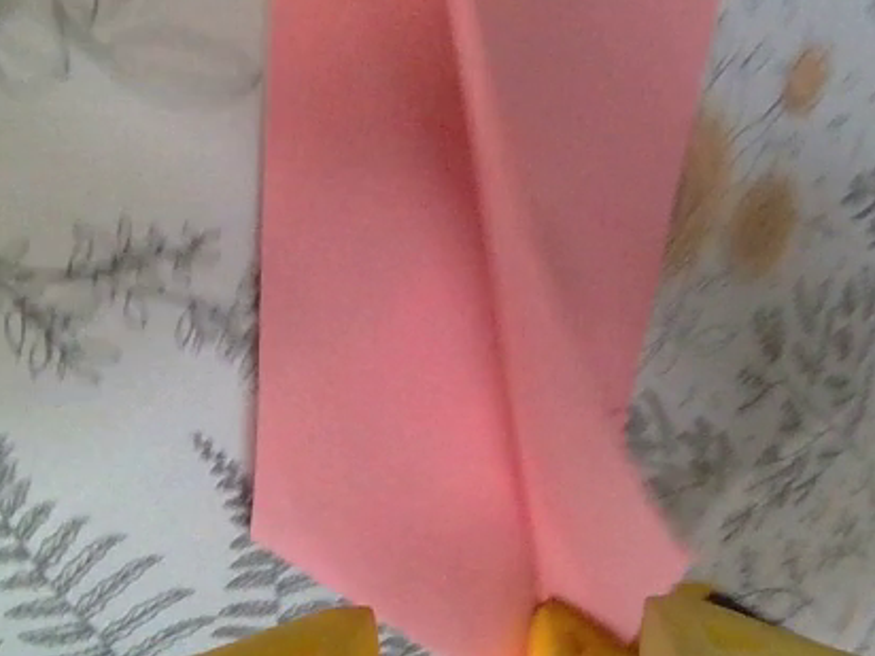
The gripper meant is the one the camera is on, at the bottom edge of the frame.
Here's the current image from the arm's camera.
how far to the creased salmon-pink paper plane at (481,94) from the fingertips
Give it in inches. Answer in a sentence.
Measured from the fingertips, the creased salmon-pink paper plane at (481,94) is 3.6 inches away.
